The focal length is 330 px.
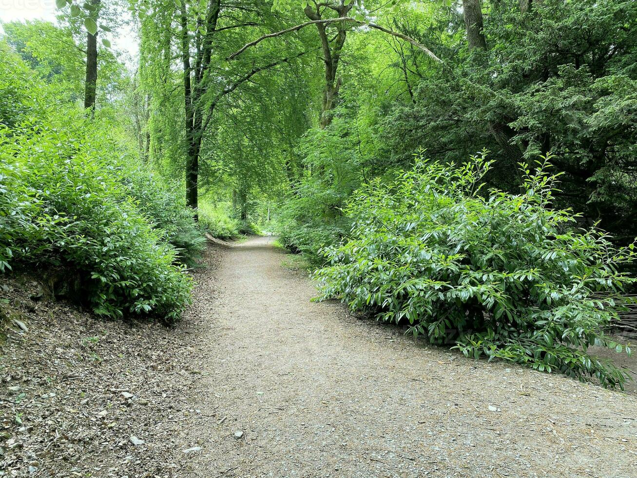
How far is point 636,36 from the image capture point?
5.66 m

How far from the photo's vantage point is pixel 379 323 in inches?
203

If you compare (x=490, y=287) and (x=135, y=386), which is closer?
(x=135, y=386)

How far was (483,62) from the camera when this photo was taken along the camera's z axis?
24.9ft

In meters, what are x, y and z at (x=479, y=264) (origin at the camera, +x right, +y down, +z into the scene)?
(1.92, 0.30, 3.98)

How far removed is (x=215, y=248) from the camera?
14008 mm

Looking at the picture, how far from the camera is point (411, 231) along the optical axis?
496cm

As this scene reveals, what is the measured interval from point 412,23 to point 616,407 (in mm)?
15210

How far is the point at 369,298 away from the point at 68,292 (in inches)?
141

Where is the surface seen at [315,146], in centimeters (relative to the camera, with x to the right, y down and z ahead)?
(-9, -281, 1010)

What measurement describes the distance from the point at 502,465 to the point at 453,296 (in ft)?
6.22

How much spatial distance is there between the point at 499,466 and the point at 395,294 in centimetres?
243

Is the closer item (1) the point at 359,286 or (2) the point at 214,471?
(2) the point at 214,471

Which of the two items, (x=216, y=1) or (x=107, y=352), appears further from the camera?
(x=216, y=1)

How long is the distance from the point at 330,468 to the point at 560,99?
5.84 m

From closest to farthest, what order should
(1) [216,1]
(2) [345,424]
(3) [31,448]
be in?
1. (3) [31,448]
2. (2) [345,424]
3. (1) [216,1]

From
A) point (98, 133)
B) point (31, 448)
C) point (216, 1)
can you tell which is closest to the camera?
point (31, 448)

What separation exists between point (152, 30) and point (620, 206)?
14.4 meters

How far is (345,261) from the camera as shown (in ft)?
20.7

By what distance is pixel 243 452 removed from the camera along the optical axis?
220cm

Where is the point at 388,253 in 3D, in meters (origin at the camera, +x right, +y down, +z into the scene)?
(1.03, 0.21, 4.94)

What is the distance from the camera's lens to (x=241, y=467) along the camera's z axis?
206 cm

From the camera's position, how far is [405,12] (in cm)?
1345
